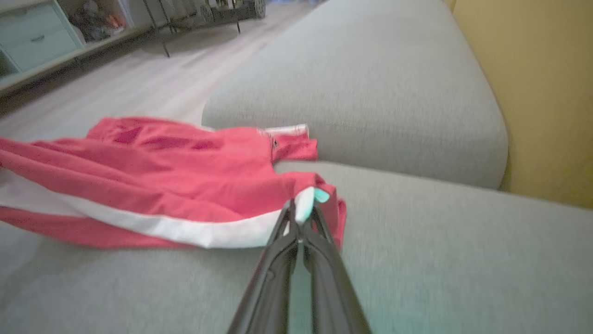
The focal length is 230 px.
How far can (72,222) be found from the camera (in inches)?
6.75

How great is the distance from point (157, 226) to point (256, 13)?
2.93 m

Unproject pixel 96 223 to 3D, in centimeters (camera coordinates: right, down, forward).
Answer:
(-15.7, 3.0, 17.5)

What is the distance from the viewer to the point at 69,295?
147mm

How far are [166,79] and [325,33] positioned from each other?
1.30 metres

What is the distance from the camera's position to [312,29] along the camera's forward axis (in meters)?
0.62

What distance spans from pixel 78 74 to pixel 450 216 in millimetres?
2572

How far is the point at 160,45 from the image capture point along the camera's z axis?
6.708 feet

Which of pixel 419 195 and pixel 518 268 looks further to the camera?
pixel 419 195

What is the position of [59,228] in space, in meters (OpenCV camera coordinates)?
(-0.184, 0.033, 0.170)

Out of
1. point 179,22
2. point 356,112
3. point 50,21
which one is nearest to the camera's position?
point 356,112

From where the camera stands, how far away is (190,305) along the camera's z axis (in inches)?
5.35

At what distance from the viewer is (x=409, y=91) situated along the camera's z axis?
364 millimetres

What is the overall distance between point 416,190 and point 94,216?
0.26m

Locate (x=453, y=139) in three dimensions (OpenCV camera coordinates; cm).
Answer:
(22.6, -6.6, 32.4)

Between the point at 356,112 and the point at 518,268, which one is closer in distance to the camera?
the point at 518,268

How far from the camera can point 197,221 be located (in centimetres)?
16.7

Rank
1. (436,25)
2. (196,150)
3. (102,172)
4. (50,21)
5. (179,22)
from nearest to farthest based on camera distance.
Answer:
(102,172) < (196,150) < (436,25) < (50,21) < (179,22)

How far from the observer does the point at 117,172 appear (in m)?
0.19

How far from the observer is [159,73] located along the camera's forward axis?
5.087 feet

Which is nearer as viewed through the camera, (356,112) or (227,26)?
(356,112)

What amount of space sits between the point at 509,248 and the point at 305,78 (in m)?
0.38

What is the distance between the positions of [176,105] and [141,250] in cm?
125.6
